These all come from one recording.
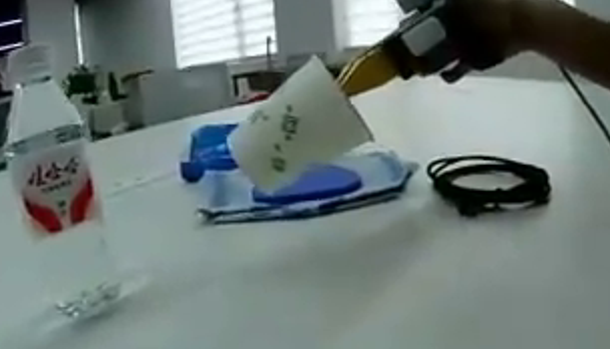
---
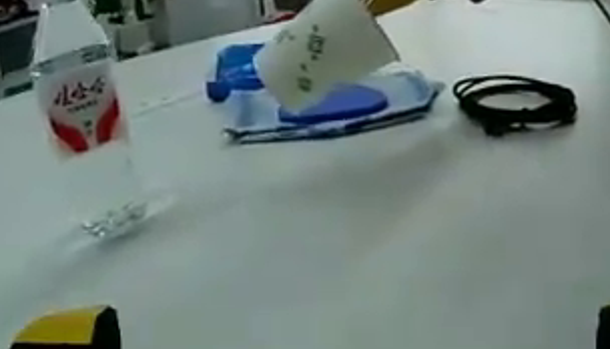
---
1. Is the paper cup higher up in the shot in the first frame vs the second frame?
no
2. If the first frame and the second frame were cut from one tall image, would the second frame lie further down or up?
down
